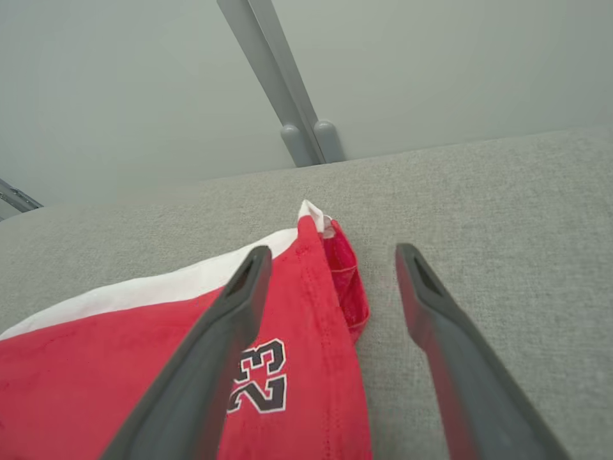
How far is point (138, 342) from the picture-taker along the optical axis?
21.0 cm

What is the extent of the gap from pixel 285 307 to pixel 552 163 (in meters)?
0.216

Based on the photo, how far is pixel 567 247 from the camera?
0.176 meters

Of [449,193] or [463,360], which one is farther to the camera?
[449,193]

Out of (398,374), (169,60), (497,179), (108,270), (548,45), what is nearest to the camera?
(398,374)

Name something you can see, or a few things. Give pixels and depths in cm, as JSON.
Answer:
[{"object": "shorts", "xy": [104, 371], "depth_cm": 20.5}]

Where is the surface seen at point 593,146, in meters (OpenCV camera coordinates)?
(0.211, -0.061, 0.217)

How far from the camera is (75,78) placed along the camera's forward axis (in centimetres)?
59.0

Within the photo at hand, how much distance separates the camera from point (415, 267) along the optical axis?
9.6 cm

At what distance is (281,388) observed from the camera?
0.167m

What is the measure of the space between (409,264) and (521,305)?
0.372 ft

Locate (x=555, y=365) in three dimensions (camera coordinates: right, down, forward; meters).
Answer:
(0.121, 0.066, 0.145)

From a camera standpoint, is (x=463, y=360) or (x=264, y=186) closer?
(x=463, y=360)

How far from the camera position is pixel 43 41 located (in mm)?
539

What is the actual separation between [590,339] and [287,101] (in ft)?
1.671

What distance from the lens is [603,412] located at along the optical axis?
0.128m

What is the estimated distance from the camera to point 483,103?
18.37 inches

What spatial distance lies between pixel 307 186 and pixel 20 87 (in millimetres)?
710
